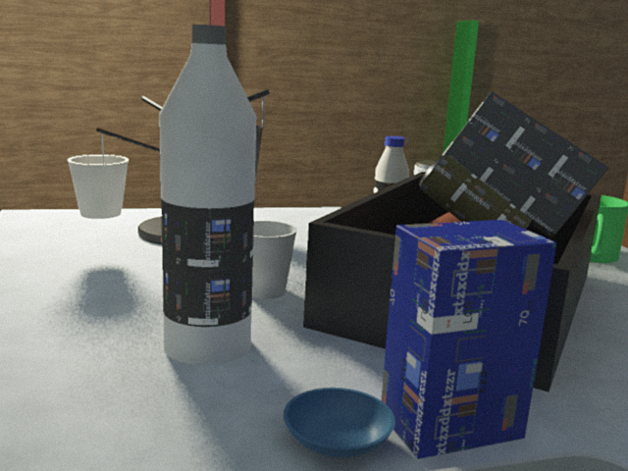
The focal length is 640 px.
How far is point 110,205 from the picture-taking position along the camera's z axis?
2.839 feet

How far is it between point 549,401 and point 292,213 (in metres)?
0.688

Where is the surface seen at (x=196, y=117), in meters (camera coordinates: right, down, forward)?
(-0.100, -0.101, 0.550)

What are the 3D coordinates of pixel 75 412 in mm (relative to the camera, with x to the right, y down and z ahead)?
(-196, 145, 527)

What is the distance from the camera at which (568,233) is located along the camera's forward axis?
0.911m

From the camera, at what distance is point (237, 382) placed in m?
0.587

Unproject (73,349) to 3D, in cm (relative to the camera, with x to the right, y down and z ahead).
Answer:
(-23.7, 11.2, 63.2)

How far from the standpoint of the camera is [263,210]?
1201 millimetres

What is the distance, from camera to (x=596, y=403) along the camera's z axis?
582mm

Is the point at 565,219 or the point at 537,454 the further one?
the point at 565,219

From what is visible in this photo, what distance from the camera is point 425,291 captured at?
464mm

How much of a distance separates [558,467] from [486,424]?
0.059 metres

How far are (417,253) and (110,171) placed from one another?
0.518m

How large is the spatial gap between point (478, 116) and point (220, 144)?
1.210 feet

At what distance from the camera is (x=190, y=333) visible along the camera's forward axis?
1.987ft

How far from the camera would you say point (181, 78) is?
0.567 m

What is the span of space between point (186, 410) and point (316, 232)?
230 millimetres

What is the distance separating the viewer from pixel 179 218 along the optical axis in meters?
0.578

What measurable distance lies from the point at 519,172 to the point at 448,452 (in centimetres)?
38.9
